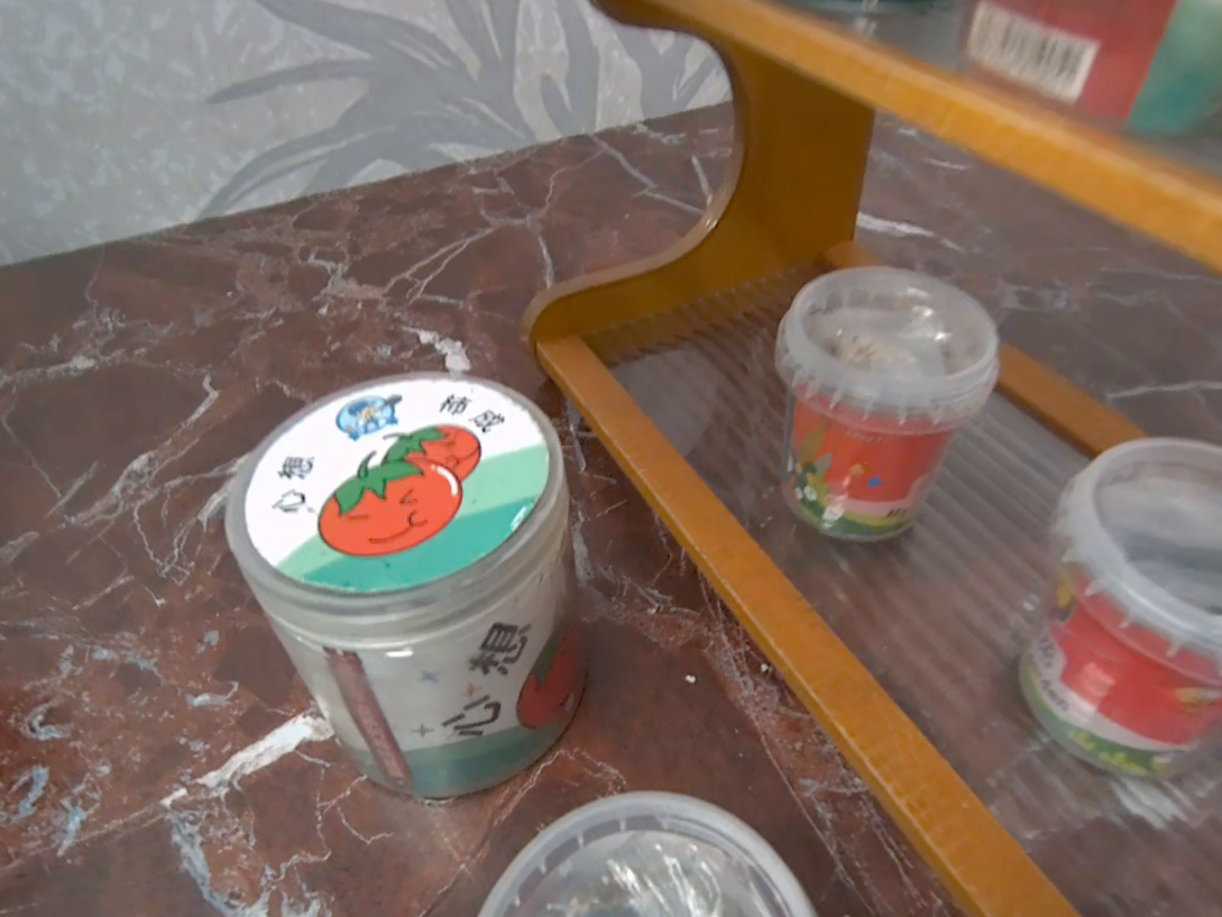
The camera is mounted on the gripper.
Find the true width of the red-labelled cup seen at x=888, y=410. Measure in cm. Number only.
5.9

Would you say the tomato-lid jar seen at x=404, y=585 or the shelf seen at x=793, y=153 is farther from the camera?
shelf

